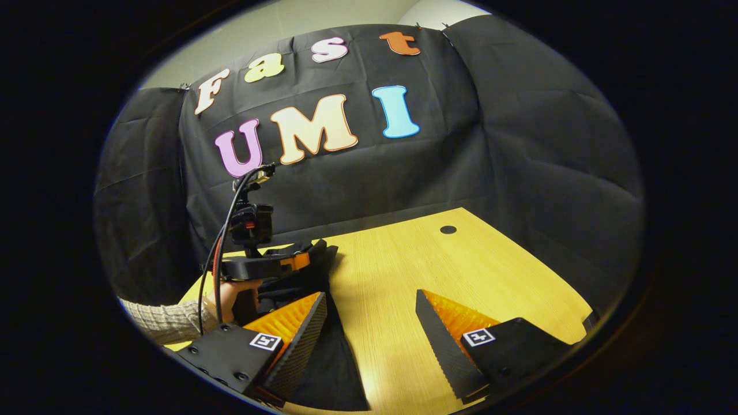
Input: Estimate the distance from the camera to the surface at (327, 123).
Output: About 713 millimeters.
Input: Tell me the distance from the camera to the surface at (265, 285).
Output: About 381 millimeters.
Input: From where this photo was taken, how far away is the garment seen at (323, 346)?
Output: About 243 millimeters.
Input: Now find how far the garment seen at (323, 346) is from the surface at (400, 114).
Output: About 939 millimeters.
